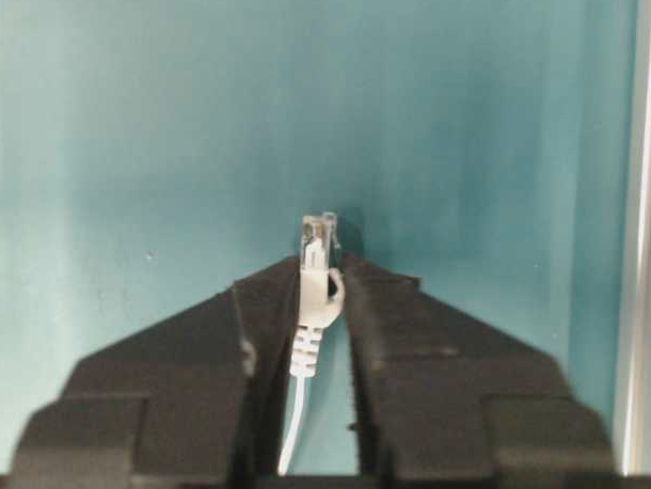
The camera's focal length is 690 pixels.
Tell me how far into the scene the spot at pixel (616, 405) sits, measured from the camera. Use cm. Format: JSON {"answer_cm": 16.6}
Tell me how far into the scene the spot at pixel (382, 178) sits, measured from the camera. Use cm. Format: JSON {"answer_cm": 16.7}
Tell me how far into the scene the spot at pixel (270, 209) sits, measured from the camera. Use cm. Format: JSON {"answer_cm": 17.0}
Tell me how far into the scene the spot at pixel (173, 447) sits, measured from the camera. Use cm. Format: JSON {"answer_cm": 6.9}
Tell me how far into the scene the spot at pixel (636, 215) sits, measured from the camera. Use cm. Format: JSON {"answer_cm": 15.8}
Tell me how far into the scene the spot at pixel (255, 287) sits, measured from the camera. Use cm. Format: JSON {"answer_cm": 12.1}
